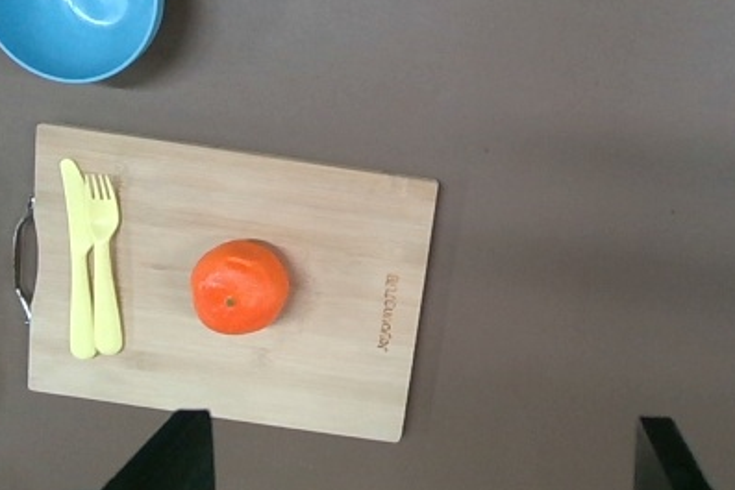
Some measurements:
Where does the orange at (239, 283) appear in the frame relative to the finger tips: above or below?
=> Above
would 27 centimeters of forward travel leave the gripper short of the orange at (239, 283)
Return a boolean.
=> True
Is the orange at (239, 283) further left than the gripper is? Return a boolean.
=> True
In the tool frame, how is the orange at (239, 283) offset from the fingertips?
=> Left 16.6 centimeters, then down 4.6 centimeters, then forward 37.9 centimeters
